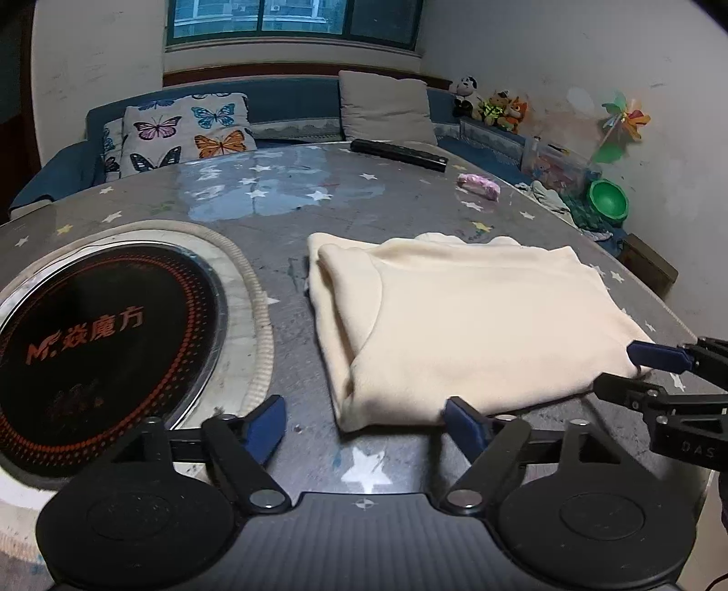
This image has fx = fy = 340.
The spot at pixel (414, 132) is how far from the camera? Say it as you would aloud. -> one hundred seventy-five centimetres
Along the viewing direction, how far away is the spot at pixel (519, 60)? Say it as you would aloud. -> one hundred fifty-four centimetres
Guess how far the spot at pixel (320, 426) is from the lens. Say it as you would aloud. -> seventeen centimetres
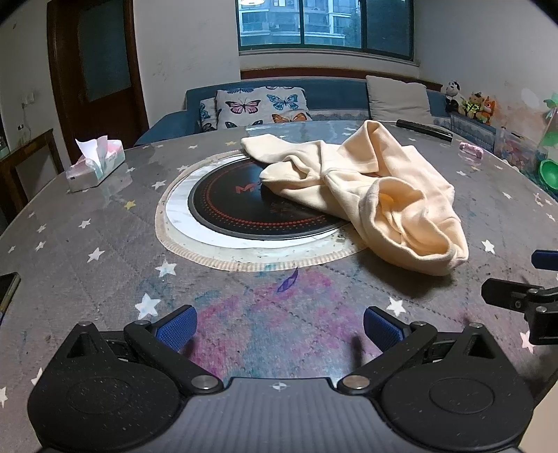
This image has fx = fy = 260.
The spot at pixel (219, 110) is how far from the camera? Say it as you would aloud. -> one hundred forty-five centimetres
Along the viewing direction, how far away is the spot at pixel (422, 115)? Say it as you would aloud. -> one hundred seventy centimetres
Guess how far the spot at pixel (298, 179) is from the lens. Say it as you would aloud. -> thirty-two centimetres
